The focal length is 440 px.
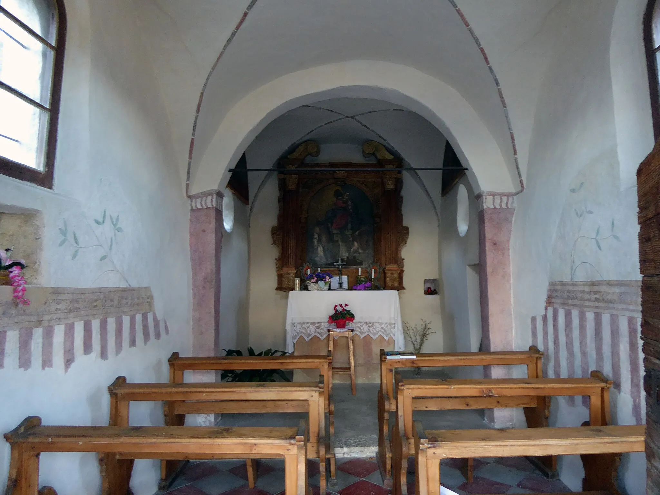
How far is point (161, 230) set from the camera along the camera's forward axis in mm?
3973

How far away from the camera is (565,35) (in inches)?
143

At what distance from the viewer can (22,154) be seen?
2383mm

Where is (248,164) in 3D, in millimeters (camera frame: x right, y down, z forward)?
(-1429, -1458, 7754)

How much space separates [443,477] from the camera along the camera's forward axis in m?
3.62

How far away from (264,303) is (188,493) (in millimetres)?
4754

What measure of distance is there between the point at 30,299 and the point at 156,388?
1.01 m

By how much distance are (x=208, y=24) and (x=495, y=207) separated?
3.33 metres

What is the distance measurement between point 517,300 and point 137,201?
3.70 m

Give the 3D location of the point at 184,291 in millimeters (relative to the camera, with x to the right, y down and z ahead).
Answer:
(-1469, 445, 4449)

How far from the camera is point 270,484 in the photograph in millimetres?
3553

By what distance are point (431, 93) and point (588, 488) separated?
3966 millimetres

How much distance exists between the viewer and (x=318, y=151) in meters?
8.05

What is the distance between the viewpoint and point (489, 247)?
15.2 feet

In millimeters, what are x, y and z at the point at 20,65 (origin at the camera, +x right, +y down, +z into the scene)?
(-1709, -1003, 2428)

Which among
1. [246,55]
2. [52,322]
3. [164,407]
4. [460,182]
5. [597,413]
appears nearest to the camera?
[52,322]

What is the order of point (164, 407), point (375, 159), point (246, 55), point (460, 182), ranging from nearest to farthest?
point (164, 407) < point (246, 55) < point (460, 182) < point (375, 159)

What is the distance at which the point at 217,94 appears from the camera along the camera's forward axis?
452 centimetres

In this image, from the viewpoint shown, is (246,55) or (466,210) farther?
(466,210)

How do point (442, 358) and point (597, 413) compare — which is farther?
point (442, 358)

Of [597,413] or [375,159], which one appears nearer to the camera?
[597,413]

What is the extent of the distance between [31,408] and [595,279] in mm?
3568

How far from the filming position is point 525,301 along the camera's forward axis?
4.31m
